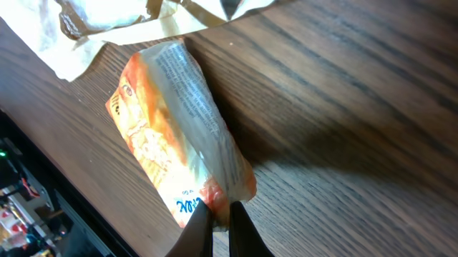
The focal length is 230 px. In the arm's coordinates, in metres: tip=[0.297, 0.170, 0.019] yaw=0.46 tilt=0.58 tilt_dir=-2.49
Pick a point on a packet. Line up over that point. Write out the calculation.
Packet: pixel (162, 110)
Going straight down, the gripper lands at: (256, 175)
Error right in the image ≈ -0.027 m
Error up in the image ≈ 0.039 m
Image right, in the arm's axes = (cos(yaw), sin(yaw)) = (cos(0.46), sin(0.46)) = (0.896, 0.444)
Image up, in the arm's axes = (-sin(yaw), cos(yaw)) = (-0.444, 0.896)
Move = error right × image right + error up × image up = -0.027 × (0.896, 0.444) + 0.039 × (-0.444, 0.896) = (-0.042, 0.023) m
Goal = tip + move = (0.297, 0.170) + (-0.042, 0.023) = (0.255, 0.193) m
Length of the move = √((-0.042)² + 0.023²) = 0.048 m
Already lined up (within 0.02 m)? 0.048 ≥ 0.02, so no
